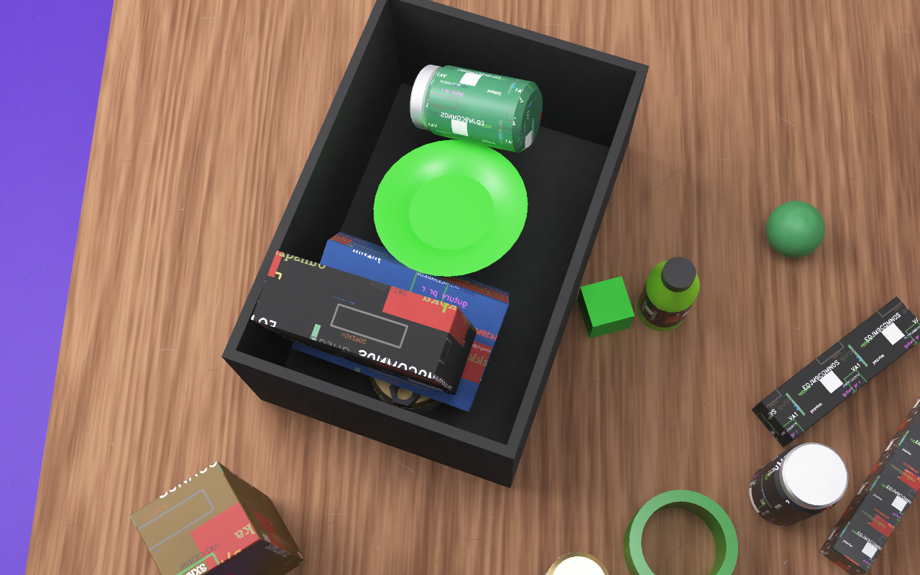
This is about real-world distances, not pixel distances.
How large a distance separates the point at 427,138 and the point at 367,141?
7.2 centimetres

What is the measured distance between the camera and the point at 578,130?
116.3 centimetres

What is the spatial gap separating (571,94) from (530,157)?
0.327ft

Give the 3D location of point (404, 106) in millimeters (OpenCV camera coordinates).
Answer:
(-60, -193, 1195)

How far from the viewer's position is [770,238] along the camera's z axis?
1.109m

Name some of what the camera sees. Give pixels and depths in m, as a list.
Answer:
- box [366,322]: 0.898 m
- plate [450,208]: 1.024 m

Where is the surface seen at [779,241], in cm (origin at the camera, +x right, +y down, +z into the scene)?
(31.4, -4.6, 109.8)

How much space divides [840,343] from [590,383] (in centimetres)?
24.0

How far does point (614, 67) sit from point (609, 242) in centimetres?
19.9

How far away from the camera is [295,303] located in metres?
0.912

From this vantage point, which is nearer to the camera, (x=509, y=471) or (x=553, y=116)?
(x=509, y=471)

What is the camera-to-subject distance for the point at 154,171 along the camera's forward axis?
1.183 meters

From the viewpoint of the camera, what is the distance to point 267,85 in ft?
3.973

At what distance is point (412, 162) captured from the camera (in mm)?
1037

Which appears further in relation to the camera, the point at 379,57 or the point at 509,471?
the point at 379,57

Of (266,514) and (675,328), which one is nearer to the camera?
(266,514)

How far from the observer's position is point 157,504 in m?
0.856

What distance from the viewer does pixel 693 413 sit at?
42.81 inches
